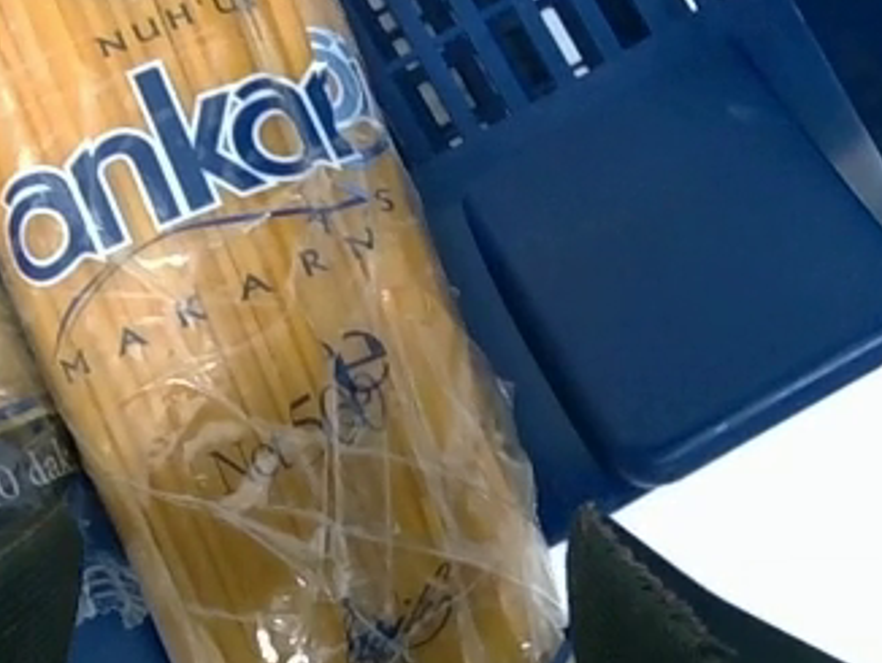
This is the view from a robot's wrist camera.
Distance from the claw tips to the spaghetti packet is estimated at 1 inch.
